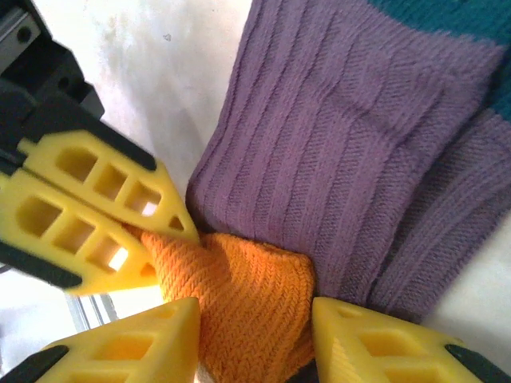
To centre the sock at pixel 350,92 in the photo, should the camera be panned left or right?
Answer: right
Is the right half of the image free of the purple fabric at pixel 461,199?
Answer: no
